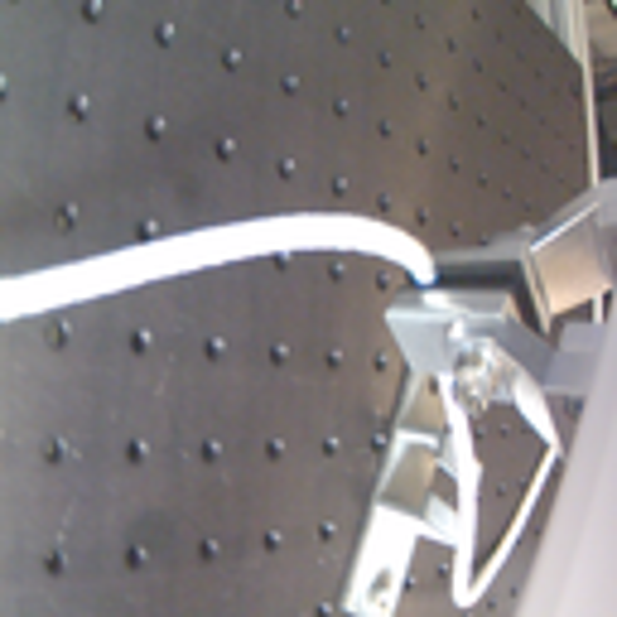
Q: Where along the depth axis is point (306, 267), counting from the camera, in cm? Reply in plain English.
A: Depth: 17.6 cm.
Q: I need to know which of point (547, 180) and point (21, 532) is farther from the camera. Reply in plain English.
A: Point (547, 180) is farther.
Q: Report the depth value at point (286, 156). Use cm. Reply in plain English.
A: It's about 17.3 cm away.
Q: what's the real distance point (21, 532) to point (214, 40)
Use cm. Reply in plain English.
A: Around 12.5 cm, point to point.
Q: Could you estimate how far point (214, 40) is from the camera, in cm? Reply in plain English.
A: The camera is 15.6 cm from point (214, 40).
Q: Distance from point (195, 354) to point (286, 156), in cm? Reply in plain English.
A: The distance is about 6.0 cm.
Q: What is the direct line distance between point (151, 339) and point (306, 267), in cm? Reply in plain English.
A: Roughly 5.8 cm.
